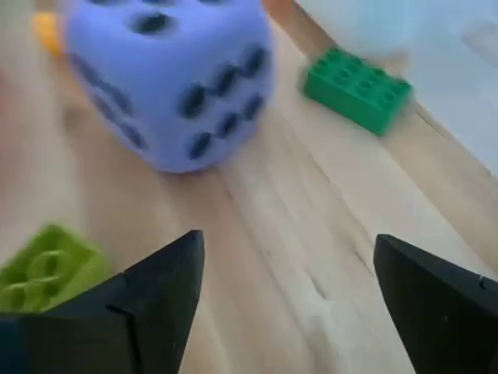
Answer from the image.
Q: Approaching the green brick at <352, 86> to sweep it over to the purple die at <171, 56>: come at it from the left or right, in camera terms?
A: right
Q: Would sliding the green brick at <352, 86> a little leftward in the image bring it nearer to the purple die at <171, 56>?
A: yes
